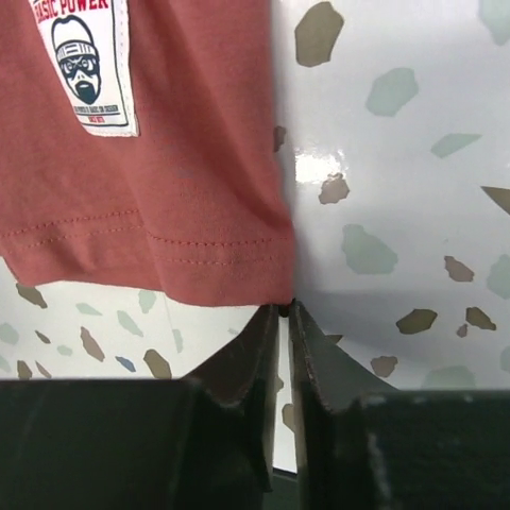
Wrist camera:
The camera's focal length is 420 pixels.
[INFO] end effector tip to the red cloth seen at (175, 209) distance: 0.05m
